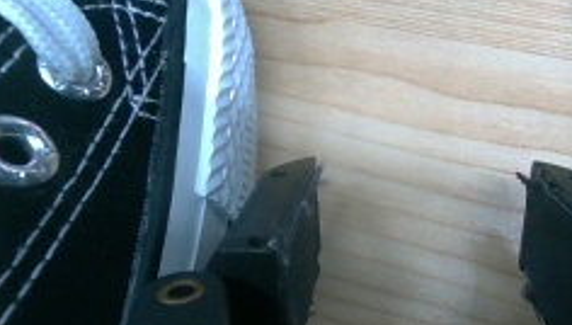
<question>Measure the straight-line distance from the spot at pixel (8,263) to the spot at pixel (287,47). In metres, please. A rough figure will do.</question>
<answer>0.09 m</answer>
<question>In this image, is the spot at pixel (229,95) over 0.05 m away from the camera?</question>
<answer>yes</answer>
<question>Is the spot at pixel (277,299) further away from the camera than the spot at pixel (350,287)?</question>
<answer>no</answer>
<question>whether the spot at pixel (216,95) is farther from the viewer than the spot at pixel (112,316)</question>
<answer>yes</answer>
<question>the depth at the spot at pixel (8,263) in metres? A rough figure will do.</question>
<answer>0.07 m</answer>
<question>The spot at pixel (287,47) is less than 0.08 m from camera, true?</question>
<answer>no</answer>
